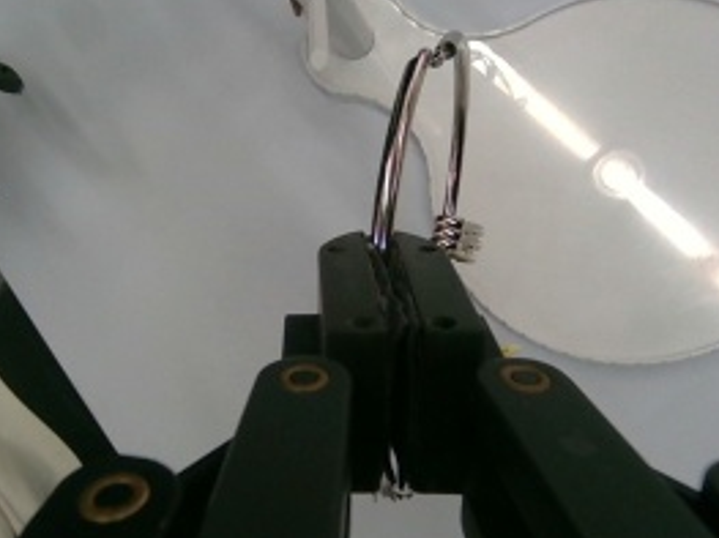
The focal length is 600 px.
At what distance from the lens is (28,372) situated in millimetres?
448

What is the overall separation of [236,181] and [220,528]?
0.993 ft

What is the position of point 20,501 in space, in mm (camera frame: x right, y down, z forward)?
(-250, 172, 429)

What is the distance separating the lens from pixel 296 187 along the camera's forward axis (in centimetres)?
32.7

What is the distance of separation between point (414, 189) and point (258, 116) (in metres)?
0.101

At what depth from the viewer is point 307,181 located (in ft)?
1.068

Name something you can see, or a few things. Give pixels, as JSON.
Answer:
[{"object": "ring", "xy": [416, 137]}]

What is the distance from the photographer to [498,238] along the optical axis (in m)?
0.285

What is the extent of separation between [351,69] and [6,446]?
0.385 m

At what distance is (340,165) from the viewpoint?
1.050 ft

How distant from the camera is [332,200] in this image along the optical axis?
0.321 meters

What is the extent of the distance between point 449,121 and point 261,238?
121 millimetres

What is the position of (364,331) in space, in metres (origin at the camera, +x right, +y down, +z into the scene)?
(0.001, 0.008, 0.081)

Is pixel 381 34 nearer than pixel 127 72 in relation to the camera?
Yes

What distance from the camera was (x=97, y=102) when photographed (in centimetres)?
36.5

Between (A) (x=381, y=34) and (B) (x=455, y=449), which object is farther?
(A) (x=381, y=34)

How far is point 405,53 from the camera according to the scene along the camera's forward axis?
0.980 ft

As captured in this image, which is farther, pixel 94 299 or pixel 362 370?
pixel 94 299
